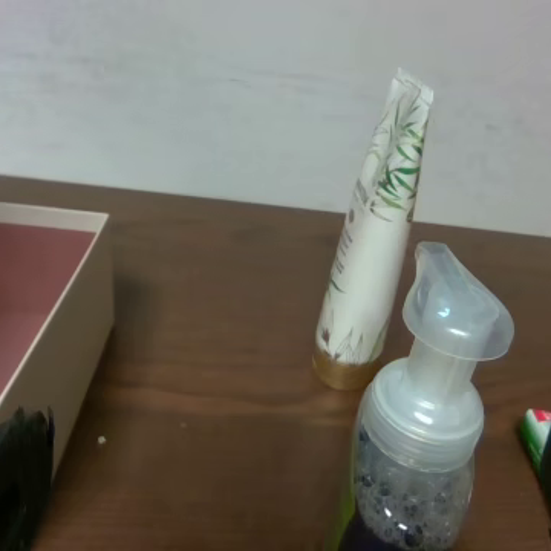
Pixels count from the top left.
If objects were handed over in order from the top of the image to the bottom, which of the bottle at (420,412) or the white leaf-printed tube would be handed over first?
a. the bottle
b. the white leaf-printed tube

b

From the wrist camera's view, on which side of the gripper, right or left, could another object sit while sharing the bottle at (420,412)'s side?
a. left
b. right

b

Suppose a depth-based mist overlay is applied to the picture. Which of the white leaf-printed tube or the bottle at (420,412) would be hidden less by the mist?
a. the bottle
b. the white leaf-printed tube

a

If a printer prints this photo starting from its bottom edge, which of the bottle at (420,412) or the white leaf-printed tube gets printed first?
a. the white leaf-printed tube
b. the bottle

b

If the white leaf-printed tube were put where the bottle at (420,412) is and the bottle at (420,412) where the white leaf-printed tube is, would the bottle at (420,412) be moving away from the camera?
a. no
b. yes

b

